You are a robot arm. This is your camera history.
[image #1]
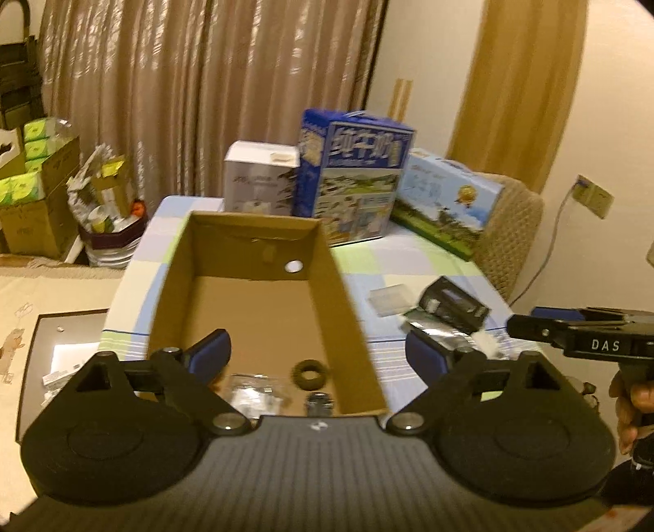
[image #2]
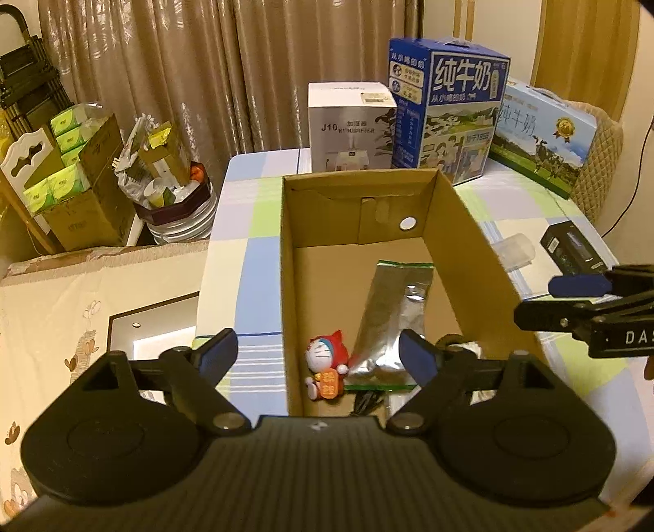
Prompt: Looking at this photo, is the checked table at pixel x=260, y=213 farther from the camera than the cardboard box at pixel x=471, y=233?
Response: Yes

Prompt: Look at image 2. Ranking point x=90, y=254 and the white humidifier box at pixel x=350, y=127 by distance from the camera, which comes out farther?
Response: Point x=90, y=254, I'd say.

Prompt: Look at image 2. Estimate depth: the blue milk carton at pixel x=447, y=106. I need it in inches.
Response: Somewhere near 16.2 in.

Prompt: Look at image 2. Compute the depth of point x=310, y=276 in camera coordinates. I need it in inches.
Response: I'd say 16.8 in.

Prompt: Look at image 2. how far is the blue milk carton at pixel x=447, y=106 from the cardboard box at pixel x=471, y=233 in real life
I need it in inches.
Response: I'd say 9.3 in.

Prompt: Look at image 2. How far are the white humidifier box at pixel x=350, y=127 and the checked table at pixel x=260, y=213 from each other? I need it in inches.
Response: Looks like 8.3 in.

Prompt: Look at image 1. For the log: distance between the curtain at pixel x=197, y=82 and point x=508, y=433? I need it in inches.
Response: Somewhere around 63.0 in.

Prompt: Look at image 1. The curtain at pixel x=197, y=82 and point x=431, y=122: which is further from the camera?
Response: The curtain at pixel x=197, y=82 is the farther one.

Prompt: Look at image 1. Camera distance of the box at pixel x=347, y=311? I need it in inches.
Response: Its depth is about 13.7 in.

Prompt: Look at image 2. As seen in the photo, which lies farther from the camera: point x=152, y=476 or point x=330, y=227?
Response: Farther: point x=330, y=227

